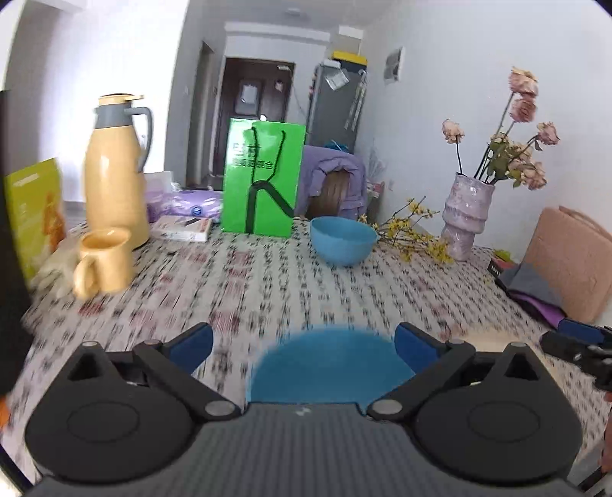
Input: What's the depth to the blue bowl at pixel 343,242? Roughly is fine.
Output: 54 cm
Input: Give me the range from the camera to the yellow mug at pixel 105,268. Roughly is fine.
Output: 36 cm
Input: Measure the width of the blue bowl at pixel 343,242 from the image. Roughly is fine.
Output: 13 cm
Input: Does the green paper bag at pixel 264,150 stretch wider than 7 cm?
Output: yes
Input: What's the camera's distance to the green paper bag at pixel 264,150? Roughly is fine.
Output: 61 cm
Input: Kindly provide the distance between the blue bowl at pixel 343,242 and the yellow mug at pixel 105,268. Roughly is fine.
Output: 42 cm
